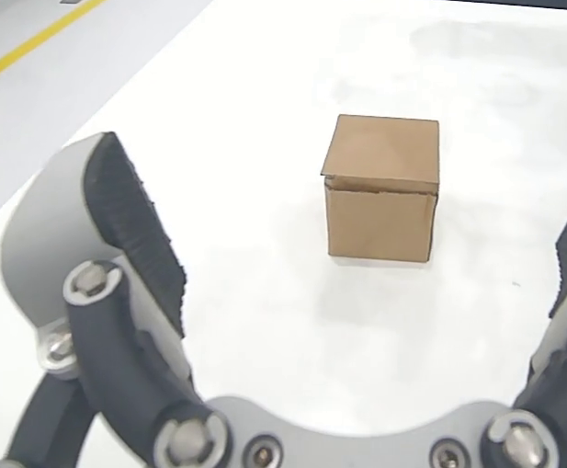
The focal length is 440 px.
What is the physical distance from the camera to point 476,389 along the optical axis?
28.2cm

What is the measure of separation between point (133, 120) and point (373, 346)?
37.0 cm

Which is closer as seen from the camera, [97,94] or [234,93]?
[234,93]

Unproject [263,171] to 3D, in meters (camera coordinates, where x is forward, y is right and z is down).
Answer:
(0.438, -0.020, -0.061)

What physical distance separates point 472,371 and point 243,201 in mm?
238

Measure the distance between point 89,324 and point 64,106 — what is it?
191.9 cm

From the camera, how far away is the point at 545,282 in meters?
0.315

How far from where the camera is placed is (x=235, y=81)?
0.541m

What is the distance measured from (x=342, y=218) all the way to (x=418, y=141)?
79mm

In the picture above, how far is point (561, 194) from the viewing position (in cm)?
36.1

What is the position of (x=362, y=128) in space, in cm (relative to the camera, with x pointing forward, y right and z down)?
(32.3, 5.9, -7.9)

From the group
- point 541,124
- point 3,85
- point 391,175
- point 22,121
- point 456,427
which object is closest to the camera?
point 456,427

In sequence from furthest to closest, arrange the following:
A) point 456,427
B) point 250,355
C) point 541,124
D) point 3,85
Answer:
1. point 3,85
2. point 541,124
3. point 250,355
4. point 456,427

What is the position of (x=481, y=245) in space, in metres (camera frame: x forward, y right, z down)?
(0.344, 0.160, 0.012)

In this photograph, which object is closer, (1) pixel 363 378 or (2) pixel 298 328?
(1) pixel 363 378

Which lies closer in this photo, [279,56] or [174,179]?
[174,179]

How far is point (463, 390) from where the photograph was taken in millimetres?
284

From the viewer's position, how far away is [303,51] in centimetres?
56.6

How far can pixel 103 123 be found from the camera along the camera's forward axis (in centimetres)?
51.8

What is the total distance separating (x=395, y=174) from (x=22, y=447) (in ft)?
0.808

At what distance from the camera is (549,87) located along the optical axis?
452 mm

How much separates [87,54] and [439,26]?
186.7 cm

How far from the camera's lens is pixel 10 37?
85.21 inches
